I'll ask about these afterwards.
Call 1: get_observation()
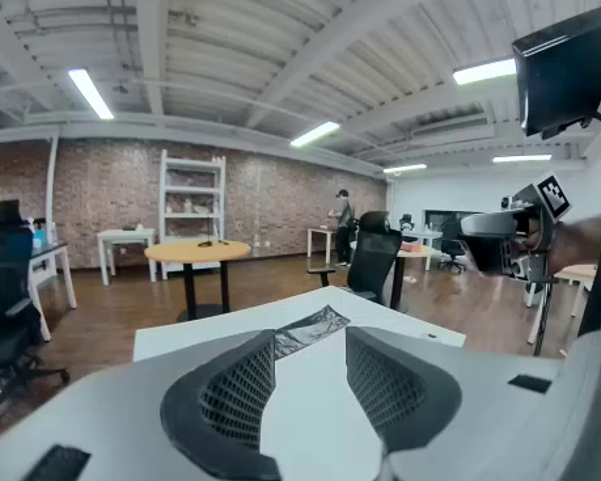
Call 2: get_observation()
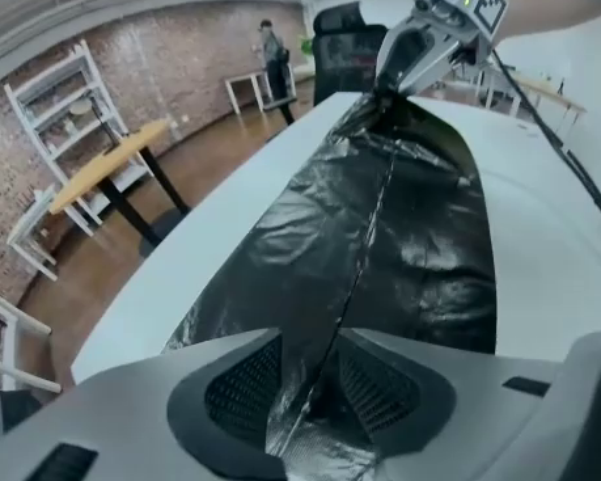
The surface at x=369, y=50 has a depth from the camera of 2.3 ft.
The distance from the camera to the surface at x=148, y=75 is 6.7 ft.
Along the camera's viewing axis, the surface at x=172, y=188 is 4.6 ft out.
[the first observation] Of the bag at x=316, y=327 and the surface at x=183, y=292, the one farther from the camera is the surface at x=183, y=292.
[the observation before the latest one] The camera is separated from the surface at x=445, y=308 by 7.4 ft.
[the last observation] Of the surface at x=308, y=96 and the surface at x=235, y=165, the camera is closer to the surface at x=235, y=165.
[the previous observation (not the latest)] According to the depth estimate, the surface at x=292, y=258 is 15.0 ft from the camera.
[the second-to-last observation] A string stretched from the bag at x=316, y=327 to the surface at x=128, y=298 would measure 8.8 ft.
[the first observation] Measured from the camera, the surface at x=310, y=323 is 2.1 ft away.
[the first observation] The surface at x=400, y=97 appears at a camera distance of 8.3 ft.
